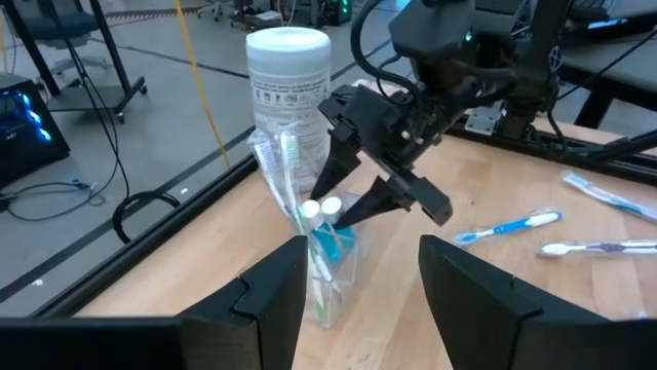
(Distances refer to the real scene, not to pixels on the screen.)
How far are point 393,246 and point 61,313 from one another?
370mm

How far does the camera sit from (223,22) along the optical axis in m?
4.720

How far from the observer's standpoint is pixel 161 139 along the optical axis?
2272 mm

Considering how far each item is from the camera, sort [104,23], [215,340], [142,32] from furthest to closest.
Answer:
[142,32] → [104,23] → [215,340]

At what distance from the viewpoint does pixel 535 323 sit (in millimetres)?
56

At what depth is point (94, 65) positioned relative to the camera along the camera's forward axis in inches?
115.93

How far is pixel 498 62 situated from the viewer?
329mm

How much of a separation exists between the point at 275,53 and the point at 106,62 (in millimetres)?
3417

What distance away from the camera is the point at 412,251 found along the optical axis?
0.421m

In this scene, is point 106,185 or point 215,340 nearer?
point 215,340

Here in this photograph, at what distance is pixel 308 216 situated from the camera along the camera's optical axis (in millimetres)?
329

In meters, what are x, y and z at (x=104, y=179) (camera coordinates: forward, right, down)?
(1.903, -1.310, -0.052)

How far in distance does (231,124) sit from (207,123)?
17.9 centimetres

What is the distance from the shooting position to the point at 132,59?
3492 millimetres

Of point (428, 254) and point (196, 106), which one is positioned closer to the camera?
point (428, 254)

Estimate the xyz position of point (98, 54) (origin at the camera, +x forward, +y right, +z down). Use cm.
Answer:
(313.4, -222.1, -127.0)

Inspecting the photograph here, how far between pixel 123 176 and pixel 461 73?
2.114 meters

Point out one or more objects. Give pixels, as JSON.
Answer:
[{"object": "clear container", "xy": [327, 269]}]
